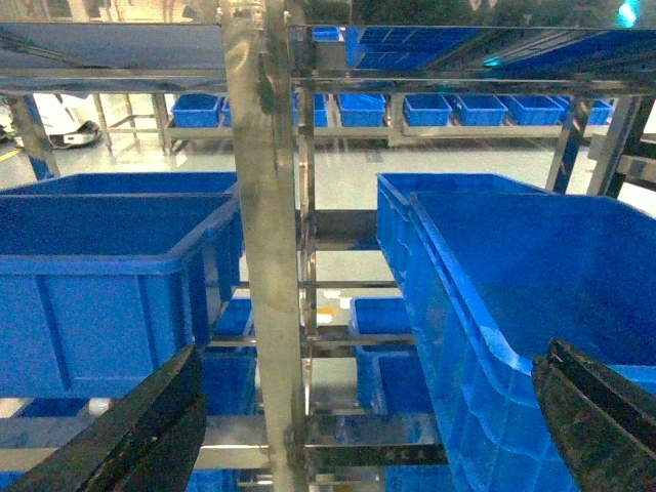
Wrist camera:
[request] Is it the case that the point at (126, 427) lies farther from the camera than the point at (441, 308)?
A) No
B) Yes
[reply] A
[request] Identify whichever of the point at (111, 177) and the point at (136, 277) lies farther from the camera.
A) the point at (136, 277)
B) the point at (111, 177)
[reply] B
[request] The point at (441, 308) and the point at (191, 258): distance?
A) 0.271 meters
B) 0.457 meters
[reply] A
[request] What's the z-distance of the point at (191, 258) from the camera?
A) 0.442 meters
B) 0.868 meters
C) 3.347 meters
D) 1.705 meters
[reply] A
